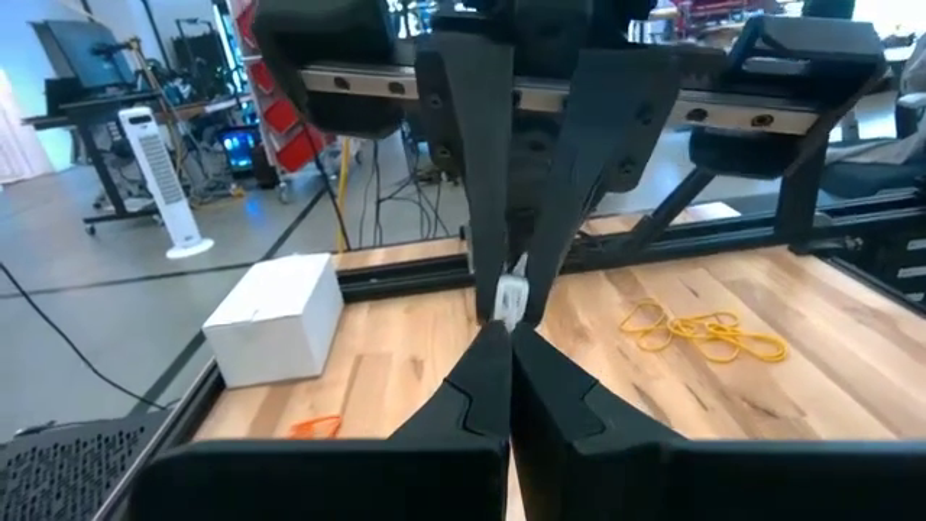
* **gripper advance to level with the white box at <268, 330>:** 32 centimeters
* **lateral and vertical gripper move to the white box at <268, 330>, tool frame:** 21 centimeters to the left and 17 centimeters down
